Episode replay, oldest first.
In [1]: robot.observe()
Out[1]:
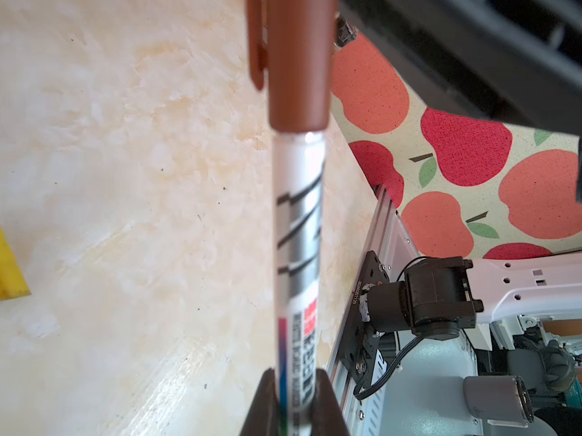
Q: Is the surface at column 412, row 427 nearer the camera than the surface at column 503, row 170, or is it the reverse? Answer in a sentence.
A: The nearer one is the surface at column 412, row 427.
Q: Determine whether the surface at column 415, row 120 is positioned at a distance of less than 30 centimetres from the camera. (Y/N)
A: N
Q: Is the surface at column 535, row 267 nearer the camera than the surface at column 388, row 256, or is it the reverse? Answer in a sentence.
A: The surface at column 535, row 267 is in front.
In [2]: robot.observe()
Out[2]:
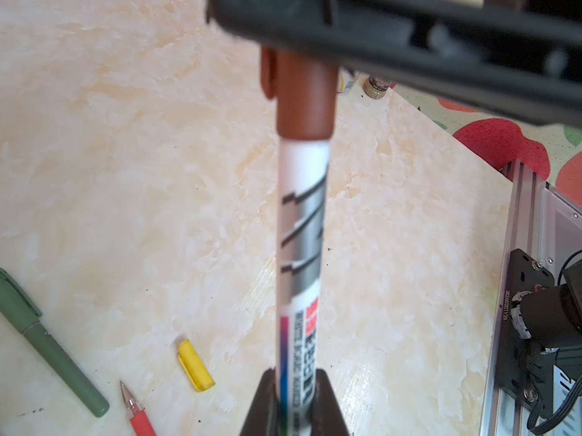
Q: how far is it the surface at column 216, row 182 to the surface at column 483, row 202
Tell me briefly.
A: About 41.7 centimetres apart.
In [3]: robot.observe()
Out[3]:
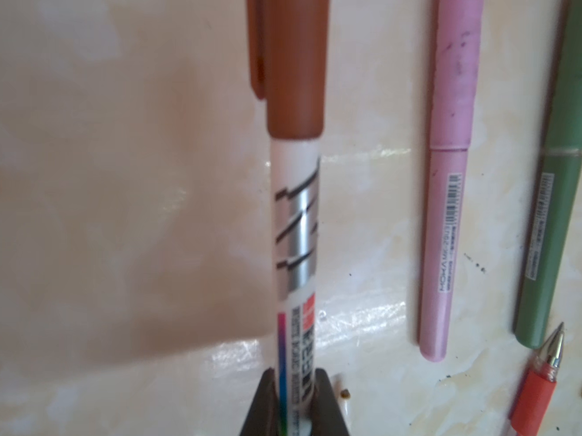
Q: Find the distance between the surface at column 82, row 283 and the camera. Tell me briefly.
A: 9.5 centimetres or so.
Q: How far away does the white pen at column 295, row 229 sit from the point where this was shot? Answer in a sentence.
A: The camera is 5.9 centimetres from the white pen at column 295, row 229.
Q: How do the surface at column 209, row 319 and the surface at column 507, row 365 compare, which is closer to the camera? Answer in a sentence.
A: That's the surface at column 209, row 319.
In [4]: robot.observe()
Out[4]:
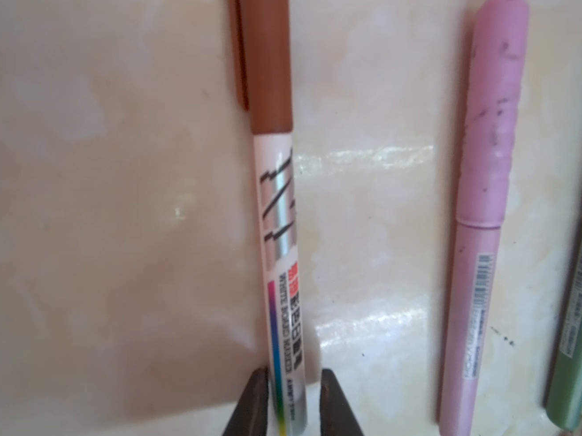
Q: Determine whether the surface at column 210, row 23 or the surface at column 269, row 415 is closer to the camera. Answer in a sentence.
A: The surface at column 210, row 23 is nearer the lens.
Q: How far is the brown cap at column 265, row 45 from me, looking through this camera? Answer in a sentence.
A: It's 7.0 centimetres away.
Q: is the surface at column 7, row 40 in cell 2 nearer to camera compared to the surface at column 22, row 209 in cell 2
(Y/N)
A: N
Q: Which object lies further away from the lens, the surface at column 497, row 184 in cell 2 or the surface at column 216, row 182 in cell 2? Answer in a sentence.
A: The farther one is the surface at column 497, row 184 in cell 2.
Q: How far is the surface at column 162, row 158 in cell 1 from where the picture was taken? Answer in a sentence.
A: It's 25.9 centimetres away.
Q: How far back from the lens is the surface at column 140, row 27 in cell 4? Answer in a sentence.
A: I'd say 7.2 centimetres.
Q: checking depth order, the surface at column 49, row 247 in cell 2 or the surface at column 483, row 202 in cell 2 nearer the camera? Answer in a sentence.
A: The closer one is the surface at column 49, row 247 in cell 2.
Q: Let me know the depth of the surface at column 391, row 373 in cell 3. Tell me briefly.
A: 12.9 centimetres from the camera.
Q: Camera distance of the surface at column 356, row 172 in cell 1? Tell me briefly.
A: Approximately 57.7 centimetres.
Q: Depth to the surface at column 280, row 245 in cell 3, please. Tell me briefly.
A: 6.2 centimetres from the camera.
